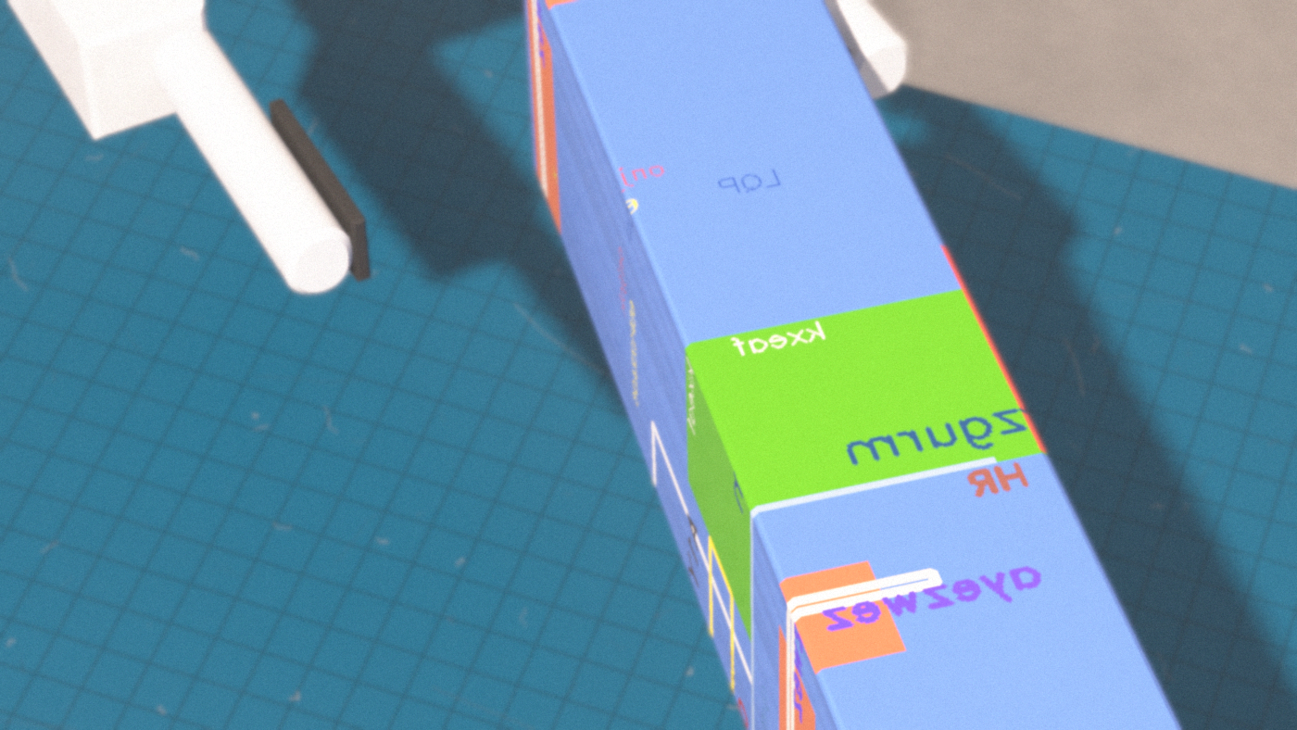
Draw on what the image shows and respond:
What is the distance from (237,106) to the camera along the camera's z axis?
1.851ft

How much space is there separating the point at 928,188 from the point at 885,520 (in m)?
0.368

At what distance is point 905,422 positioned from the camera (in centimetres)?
48.7

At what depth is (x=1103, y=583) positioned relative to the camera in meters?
0.465

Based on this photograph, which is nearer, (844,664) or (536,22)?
(844,664)

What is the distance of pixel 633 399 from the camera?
1.797 ft

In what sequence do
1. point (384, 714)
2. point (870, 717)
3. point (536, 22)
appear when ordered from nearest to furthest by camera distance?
point (870, 717) < point (536, 22) < point (384, 714)

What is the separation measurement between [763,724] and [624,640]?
264 millimetres

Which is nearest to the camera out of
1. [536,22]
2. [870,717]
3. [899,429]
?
[870,717]

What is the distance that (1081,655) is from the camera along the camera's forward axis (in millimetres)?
457

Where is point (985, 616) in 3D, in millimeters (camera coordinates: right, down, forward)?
(42, 31, 462)

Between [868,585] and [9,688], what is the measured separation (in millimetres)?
327

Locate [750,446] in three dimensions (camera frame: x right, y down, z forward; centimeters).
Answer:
(1.3, 1.1, 48.4)

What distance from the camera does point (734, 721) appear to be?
0.749 metres

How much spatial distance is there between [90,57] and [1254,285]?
332mm

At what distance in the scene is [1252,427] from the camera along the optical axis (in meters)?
0.796

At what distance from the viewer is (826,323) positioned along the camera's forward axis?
50.1 centimetres

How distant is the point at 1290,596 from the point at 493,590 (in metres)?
0.165

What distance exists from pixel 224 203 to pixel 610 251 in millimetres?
302

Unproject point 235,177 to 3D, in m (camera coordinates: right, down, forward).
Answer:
(-0.062, -0.028, 0.557)

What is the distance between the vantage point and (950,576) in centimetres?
46.7

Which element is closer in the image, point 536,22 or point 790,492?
point 790,492
